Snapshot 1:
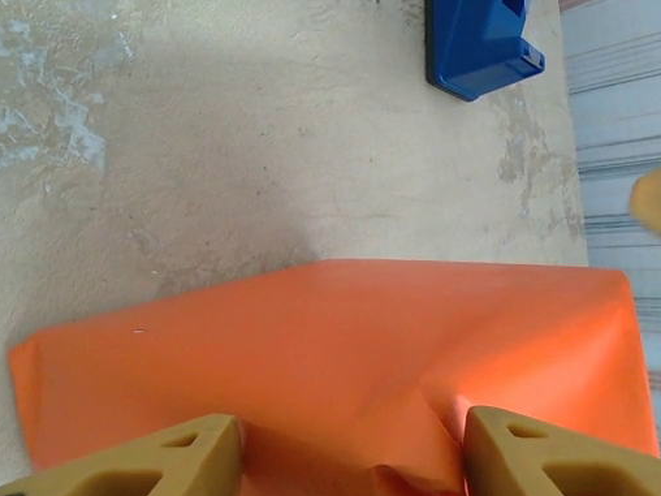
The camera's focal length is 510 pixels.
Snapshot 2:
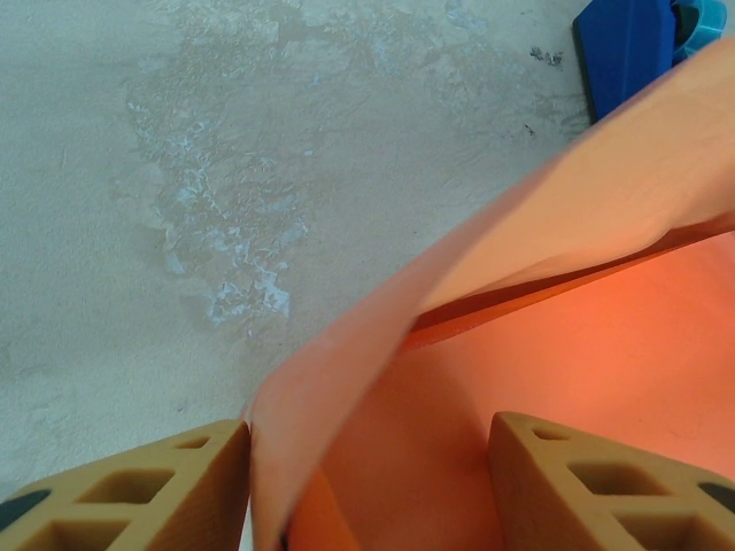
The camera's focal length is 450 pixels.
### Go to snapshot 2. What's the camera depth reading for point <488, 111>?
0.313 meters

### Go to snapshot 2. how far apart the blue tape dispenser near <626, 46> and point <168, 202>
0.319 meters

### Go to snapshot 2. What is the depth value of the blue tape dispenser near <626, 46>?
0.308 meters

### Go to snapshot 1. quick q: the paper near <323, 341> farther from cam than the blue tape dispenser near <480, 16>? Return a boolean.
False

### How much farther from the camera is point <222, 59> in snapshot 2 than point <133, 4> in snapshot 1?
0.060 meters

